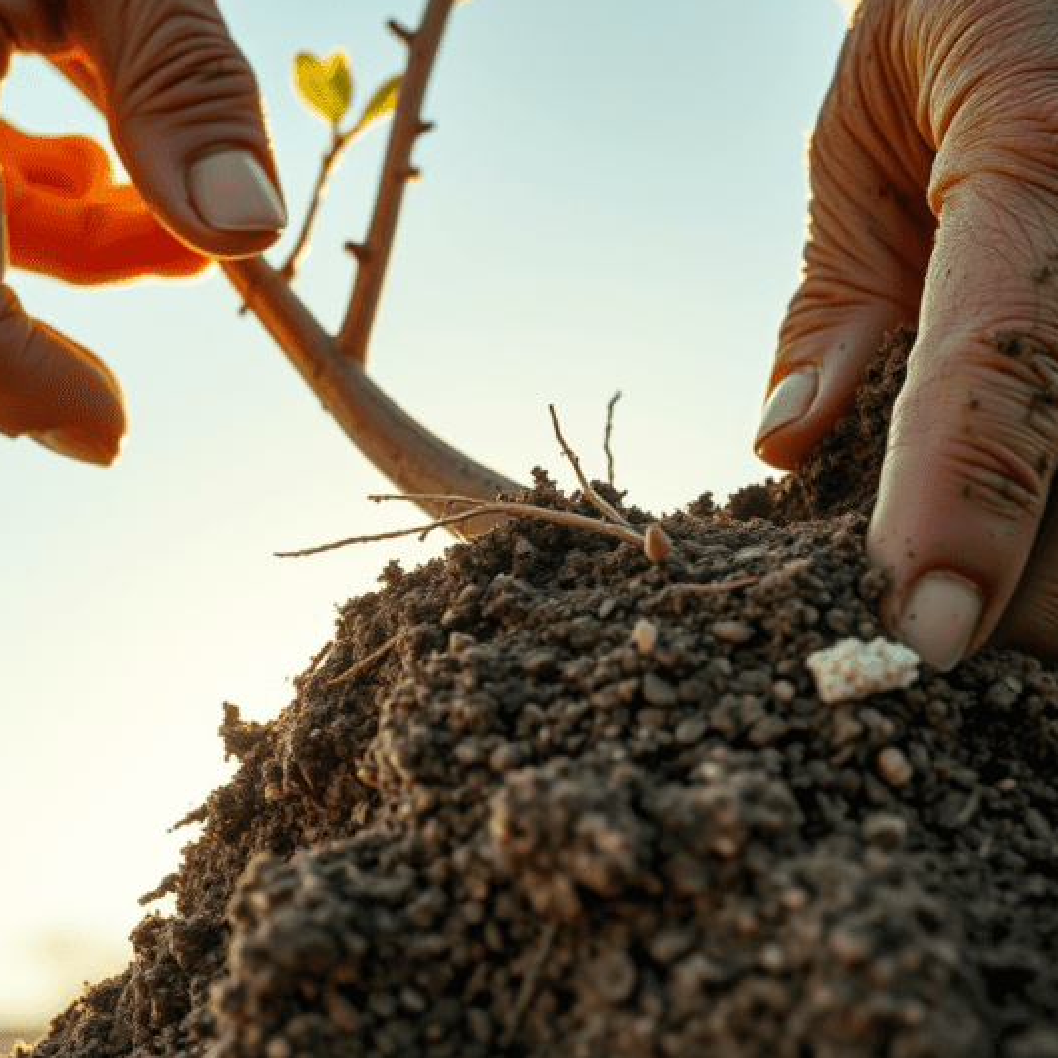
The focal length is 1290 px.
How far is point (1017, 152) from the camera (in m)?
0.215
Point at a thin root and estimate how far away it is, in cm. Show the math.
Position in the image: (530, 981)
Edge pixels: (507, 1045), (556, 921)
Apparent size = sqrt((556 - 507)^2 + (1045 - 921)^2) = 133 px
Real size ≈ 1.5 cm
Depth = focal length * real size / apparent size = 1290 * 1.5 / 133 = 14.5 cm
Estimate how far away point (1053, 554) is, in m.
0.207
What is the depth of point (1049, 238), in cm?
20.7
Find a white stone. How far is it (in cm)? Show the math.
Position in the image: (863, 668)
Edge pixels: (809, 672), (919, 662)
Apparent size = sqrt((919 - 809)^2 + (672 - 662)^2) = 110 px
Real size ≈ 1.5 cm
Depth = focal length * real size / apparent size = 1290 * 1.5 / 110 = 17.6 cm
